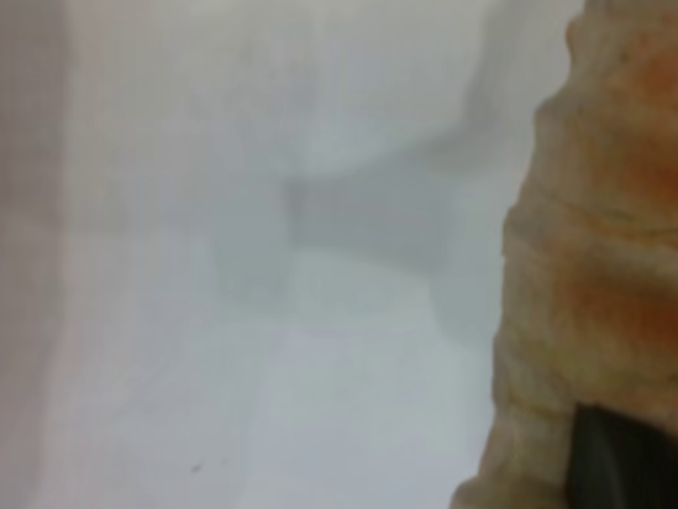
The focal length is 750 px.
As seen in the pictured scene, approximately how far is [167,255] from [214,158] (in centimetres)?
3.3

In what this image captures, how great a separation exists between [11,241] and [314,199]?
8.7 cm

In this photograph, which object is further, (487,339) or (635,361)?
(487,339)

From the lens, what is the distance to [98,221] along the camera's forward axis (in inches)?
8.46

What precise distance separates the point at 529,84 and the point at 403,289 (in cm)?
6.8

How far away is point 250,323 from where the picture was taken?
22.9 centimetres

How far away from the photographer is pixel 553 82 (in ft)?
0.657

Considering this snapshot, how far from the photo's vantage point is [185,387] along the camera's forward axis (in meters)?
0.237

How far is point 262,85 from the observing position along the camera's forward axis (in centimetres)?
20.0

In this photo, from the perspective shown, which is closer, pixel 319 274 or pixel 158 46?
pixel 158 46

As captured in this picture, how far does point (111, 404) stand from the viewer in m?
0.239

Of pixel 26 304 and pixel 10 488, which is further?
pixel 10 488

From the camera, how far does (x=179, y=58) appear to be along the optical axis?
19.6 cm

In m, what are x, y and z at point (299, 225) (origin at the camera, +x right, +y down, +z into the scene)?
(-0.011, -0.008, 0.216)

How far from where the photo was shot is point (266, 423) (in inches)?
9.56

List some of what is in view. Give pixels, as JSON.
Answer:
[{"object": "bread", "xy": [634, 210]}]

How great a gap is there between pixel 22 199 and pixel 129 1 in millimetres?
63

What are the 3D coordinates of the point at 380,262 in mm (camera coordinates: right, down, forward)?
(12, 2, 221)
